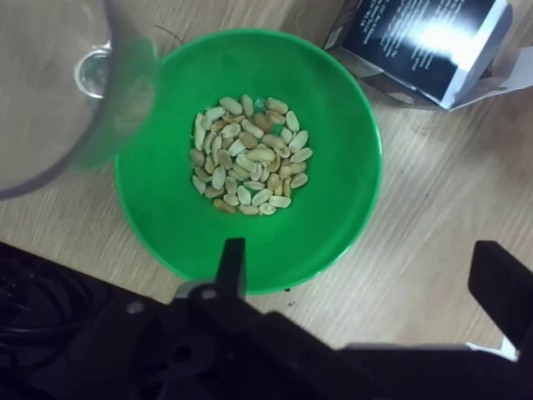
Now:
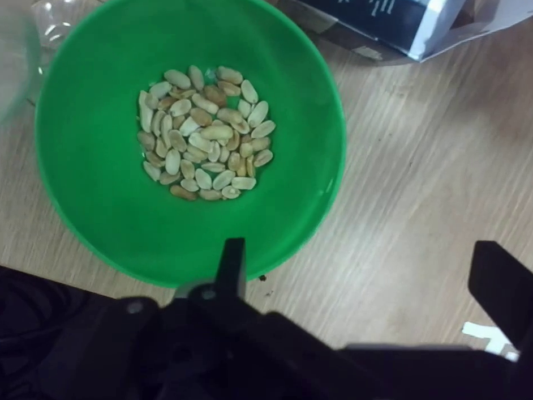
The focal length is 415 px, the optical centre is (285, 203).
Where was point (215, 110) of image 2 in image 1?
[260, 135]
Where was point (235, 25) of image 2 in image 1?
[292, 66]
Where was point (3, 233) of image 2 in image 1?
[55, 230]
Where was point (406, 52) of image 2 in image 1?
[438, 102]
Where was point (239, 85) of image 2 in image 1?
[284, 115]
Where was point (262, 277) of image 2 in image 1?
[287, 289]
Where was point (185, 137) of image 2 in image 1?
[233, 157]
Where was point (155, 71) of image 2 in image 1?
[212, 97]
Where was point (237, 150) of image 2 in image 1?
[277, 172]
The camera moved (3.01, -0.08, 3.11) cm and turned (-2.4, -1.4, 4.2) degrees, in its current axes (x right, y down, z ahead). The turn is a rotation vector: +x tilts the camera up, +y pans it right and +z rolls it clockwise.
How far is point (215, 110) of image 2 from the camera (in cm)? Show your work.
Same point in image 1: (260, 135)
Lens distortion: small
With the camera's turn undone = (260, 135) rotated by (2.4, 1.4, -4.2) degrees = (264, 119)
Shift in x = 264 − 215 = 49 px
Pixels from centre = 264 − 285 = -21 px
Depth = (focal length × move right − pixels from centre × move ahead) / shift = (415 × 3.01 − (-21) × 3.11) / 49 = (1249.15 − (-65.31)) / 49 = 1314.46 / 49 = 26.8 cm
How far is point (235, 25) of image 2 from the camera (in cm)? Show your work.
Same point in image 1: (292, 66)
Lens distortion: small
With the camera's turn undone = (292, 66) rotated by (2.4, 1.4, -4.2) degrees = (291, 46)
Shift in x = 291 − 235 = 56 px
Pixels from centre = 291 − 285 = 6 px
Depth = (focal length × move right − pixels from centre × move ahead) / shift = (415 × 3.01 − 6 × 3.11) / 56 = (1249.15 − 18.66) / 56 = 1230.49 / 56 = 22.0 cm
